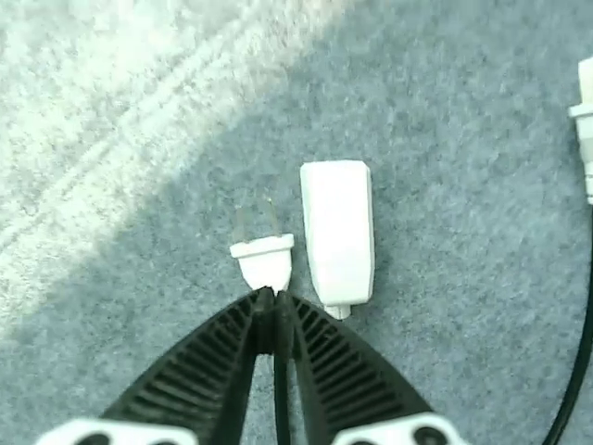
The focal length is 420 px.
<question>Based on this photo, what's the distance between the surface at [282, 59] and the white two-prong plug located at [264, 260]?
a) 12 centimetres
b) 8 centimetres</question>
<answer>b</answer>
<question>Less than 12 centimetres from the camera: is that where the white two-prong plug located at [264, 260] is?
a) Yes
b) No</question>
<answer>b</answer>
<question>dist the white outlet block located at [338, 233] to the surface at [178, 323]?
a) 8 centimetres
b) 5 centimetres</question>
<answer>a</answer>
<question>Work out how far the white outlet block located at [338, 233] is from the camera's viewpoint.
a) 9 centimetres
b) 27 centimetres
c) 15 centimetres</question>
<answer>c</answer>
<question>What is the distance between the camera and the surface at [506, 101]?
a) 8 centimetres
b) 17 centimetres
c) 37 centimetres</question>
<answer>b</answer>
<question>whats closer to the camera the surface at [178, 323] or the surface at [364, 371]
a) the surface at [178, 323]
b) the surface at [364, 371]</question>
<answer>b</answer>
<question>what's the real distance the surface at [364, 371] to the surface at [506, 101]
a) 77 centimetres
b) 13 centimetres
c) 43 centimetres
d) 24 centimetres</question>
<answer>b</answer>
